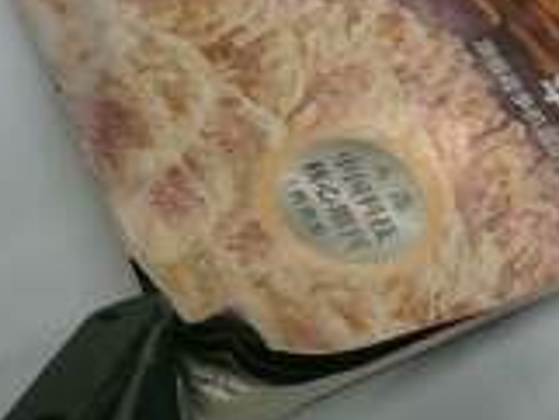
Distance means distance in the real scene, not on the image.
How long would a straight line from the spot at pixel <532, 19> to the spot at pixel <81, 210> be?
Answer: 8.8cm
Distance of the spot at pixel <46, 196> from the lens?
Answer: 12.7cm
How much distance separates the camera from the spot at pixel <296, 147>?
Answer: 10.8cm
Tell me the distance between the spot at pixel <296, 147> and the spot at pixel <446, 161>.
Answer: 2.2cm
